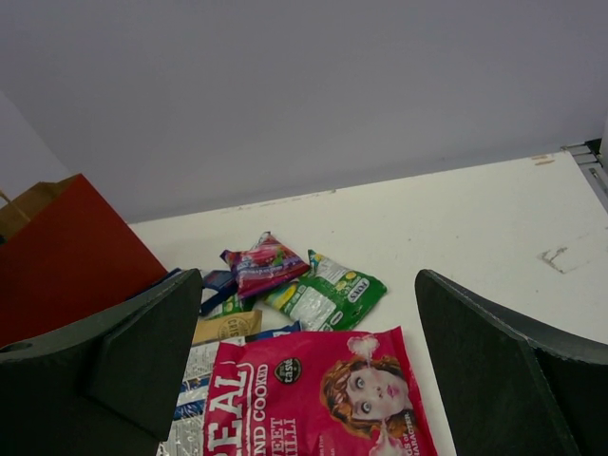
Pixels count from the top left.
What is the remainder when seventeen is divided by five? The remainder is two.
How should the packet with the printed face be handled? Grip it gently to avoid crushing it.
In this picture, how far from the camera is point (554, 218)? approximately 57 centimetres
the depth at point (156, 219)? approximately 103 centimetres
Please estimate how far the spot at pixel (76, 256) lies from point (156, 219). approximately 46 centimetres
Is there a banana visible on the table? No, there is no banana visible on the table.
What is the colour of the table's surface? White or off-white.
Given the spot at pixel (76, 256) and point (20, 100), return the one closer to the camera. the spot at pixel (76, 256)
